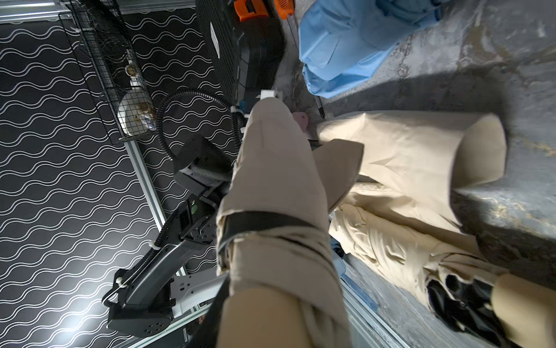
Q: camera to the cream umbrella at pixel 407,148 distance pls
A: 143 millimeters.
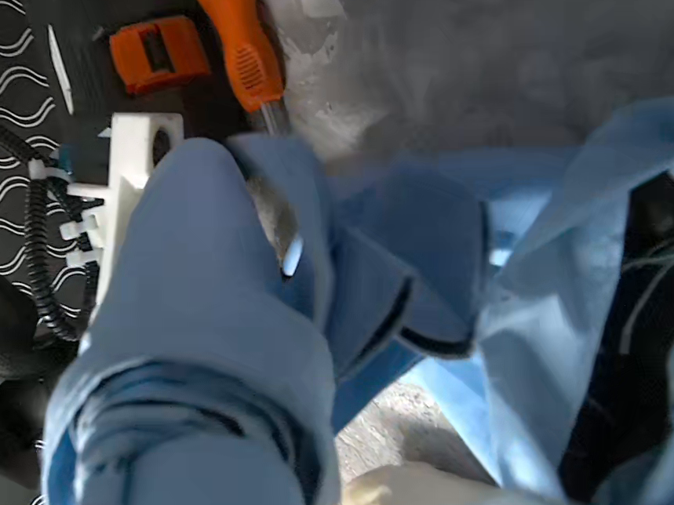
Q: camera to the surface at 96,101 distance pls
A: 290 millimeters.
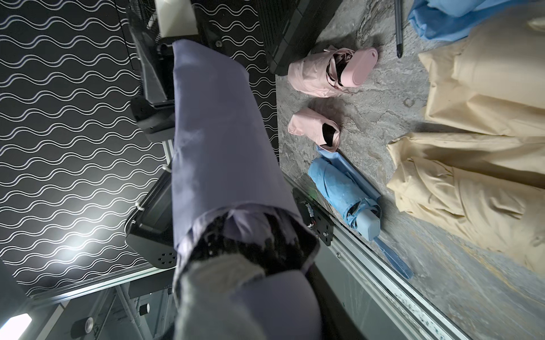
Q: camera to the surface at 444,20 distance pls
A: 183 millimeters.
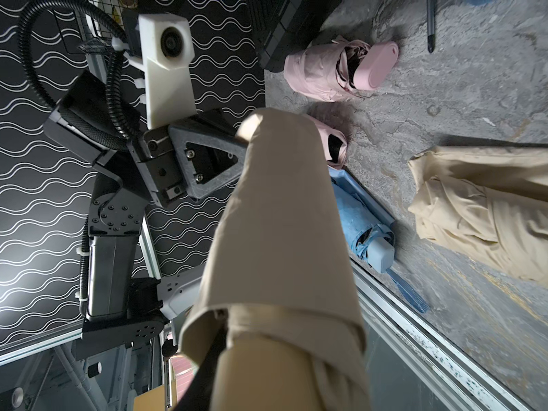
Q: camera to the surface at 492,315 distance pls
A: 244 millimeters.
